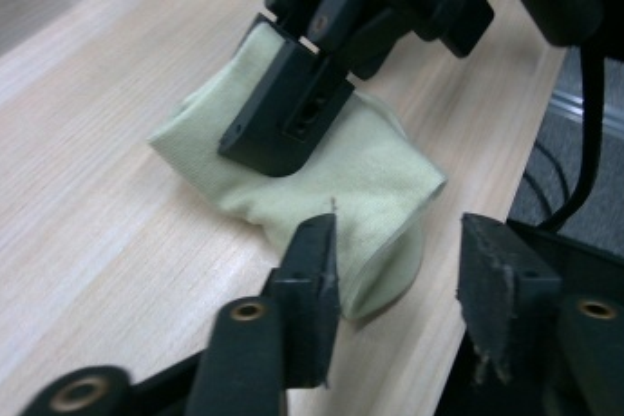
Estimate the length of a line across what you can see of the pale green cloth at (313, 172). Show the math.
Actual span ≈ 5.8 cm
Edge pixels: (265, 229), (375, 100)
Span in the image = sqrt((375 - 265)^2 + (229 - 100)^2) = 170 px
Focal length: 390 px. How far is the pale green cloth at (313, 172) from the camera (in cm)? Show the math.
Depth = focal length * actual span / span in the image = 390 * 5.8 / 170 = 13.3 cm
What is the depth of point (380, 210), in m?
0.12
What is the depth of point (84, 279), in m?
0.12
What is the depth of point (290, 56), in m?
0.11
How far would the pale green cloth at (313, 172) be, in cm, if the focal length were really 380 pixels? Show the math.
Depth = focal length * actual span / span in the image = 380 * 5.8 / 170 = 13.0 cm
